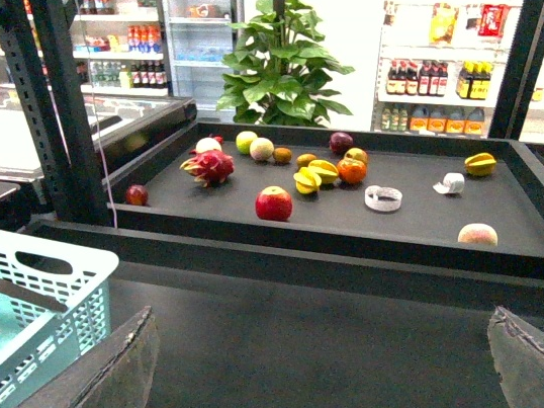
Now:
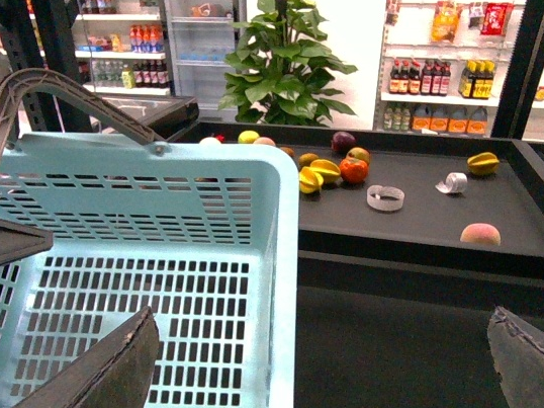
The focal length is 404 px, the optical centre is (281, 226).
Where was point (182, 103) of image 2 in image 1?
[180, 104]
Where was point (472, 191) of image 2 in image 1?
[470, 192]
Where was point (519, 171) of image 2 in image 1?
[516, 172]
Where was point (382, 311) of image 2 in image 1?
[380, 311]
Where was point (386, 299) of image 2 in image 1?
[384, 299]
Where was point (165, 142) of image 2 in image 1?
moved
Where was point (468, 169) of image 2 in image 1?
[465, 170]
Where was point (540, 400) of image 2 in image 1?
on the gripper
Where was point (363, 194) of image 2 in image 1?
[361, 195]
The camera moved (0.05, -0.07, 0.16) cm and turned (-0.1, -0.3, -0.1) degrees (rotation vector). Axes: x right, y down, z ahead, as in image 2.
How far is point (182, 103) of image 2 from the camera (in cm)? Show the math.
In image 1: (180, 104)
Lens distortion: small
With the camera's turn undone = (180, 104) rotated by (0.1, 0.3, 0.1) degrees = (182, 103)
Parallax in x = 182 - 182 = 0 px, too small to triangulate
Depth by eye ≈ 148.5 cm
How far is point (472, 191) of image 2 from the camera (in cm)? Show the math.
In image 1: (470, 192)
Lens distortion: small
With the camera's turn undone = (470, 192) rotated by (0.1, 0.3, 0.1) degrees = (473, 192)
Parallax in x = 473 - 472 = 1 px, too small to triangulate
Depth by eye ≈ 113.6 cm
